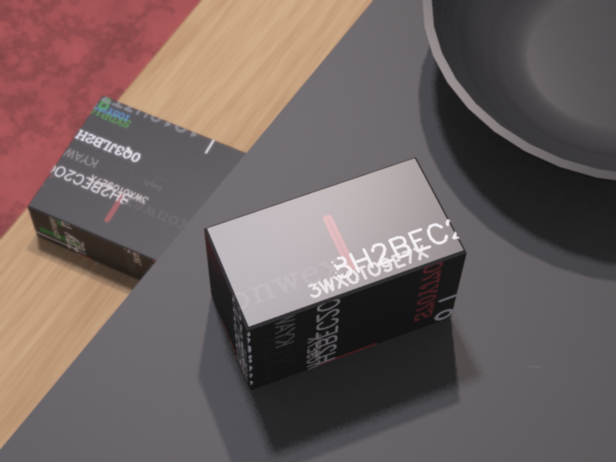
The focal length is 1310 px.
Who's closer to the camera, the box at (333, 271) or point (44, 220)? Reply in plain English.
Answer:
That's the box at (333, 271).
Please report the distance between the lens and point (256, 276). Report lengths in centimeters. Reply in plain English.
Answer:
Approximately 36.5 centimetres.
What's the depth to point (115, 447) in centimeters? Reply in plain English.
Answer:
About 38.3 centimetres.
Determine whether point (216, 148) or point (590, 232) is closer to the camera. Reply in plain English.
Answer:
point (590, 232)
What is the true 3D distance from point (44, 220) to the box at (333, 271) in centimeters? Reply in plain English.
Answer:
About 45.5 centimetres apart.
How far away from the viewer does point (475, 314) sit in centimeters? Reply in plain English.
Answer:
40.7 centimetres.
